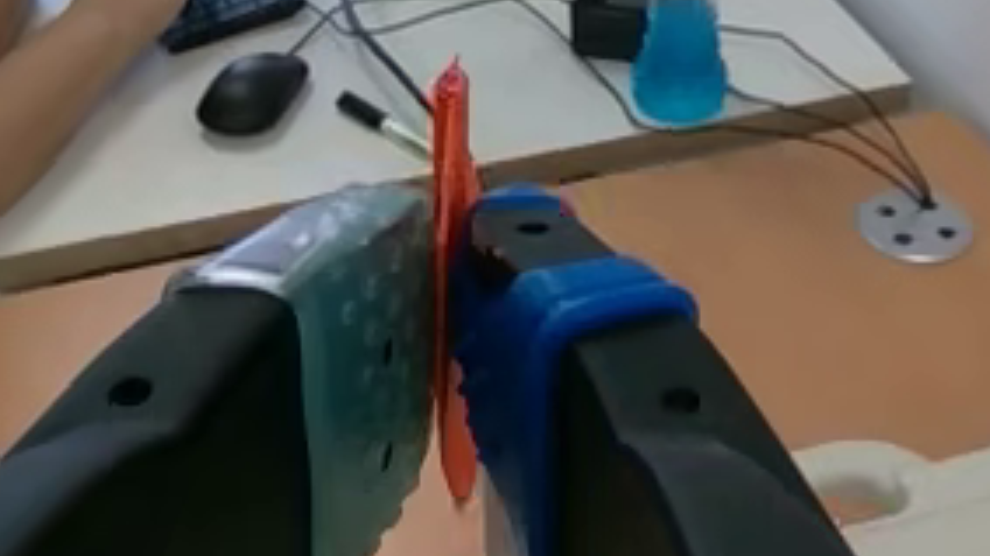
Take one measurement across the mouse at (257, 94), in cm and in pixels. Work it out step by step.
Physical size: about 6.7 cm
Edge pixels: (208, 94), (302, 94)
Apparent size = 302 - 208 = 94 px
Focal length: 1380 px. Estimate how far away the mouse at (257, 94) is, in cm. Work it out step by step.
Depth = focal length * physical size / apparent size = 1380 * 6.7 / 94 = 98.4 cm
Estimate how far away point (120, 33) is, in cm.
100.6
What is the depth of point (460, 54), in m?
1.07
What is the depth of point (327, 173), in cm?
94.5
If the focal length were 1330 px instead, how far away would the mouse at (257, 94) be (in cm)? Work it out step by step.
Depth = focal length * physical size / apparent size = 1330 * 6.7 / 94 = 94.8 cm
